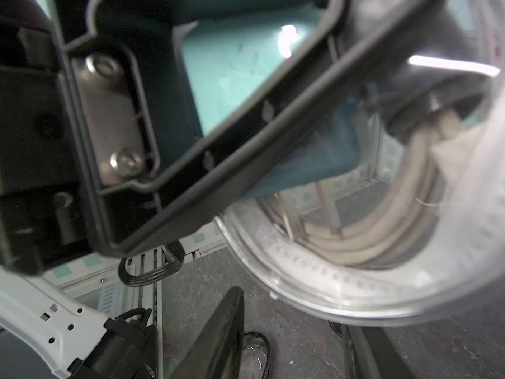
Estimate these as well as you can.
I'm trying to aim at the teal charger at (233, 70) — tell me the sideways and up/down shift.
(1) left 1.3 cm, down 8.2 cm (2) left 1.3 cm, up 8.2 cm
2
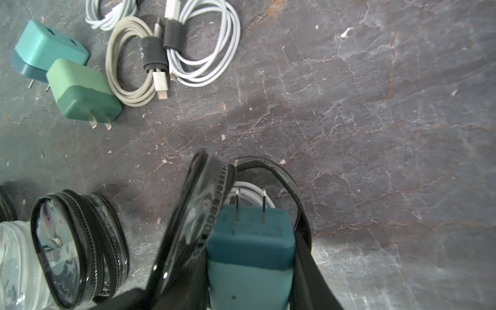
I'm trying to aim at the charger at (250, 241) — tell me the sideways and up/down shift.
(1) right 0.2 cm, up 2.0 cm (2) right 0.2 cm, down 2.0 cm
1
